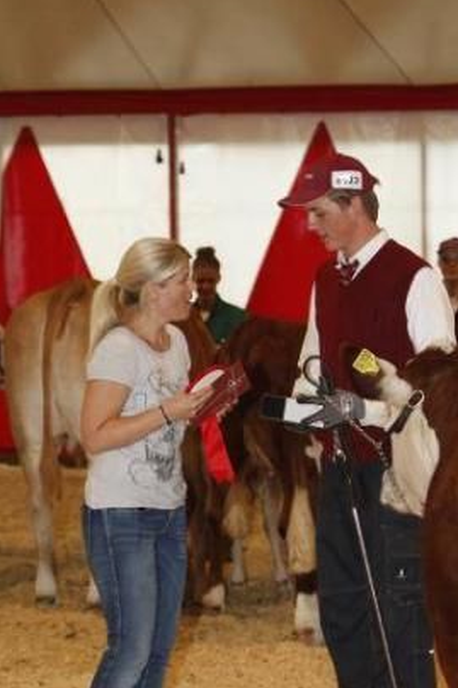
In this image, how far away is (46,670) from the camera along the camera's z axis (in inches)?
277

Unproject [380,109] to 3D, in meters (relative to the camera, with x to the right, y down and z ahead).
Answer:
(1.20, -1.85, 13.64)

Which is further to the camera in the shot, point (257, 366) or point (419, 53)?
point (419, 53)

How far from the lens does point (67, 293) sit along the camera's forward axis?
858 centimetres

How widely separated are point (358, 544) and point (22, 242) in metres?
9.55

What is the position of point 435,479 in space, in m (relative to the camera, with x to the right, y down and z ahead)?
(0.50, 0.33, 4.14)

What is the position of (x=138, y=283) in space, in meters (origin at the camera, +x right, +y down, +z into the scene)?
(-0.26, -0.17, 4.98)

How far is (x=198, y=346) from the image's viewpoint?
8.21 m

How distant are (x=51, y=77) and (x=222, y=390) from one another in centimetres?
946

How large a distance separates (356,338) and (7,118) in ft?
31.9

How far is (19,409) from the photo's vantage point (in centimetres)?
868

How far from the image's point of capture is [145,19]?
42.6ft

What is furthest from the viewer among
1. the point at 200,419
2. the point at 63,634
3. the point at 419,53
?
the point at 419,53

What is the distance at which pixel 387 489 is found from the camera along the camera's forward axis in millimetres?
4824

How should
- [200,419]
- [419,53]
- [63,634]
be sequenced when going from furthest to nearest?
[419,53] > [63,634] > [200,419]

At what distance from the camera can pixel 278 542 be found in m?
9.02

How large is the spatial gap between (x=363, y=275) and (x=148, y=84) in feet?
30.4

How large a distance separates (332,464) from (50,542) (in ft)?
12.6

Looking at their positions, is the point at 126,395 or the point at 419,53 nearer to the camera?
the point at 126,395

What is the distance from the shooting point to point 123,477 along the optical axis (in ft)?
16.4

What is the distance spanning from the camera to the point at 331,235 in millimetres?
4962

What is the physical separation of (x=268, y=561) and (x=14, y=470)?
4.58 metres

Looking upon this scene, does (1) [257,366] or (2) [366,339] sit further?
(1) [257,366]
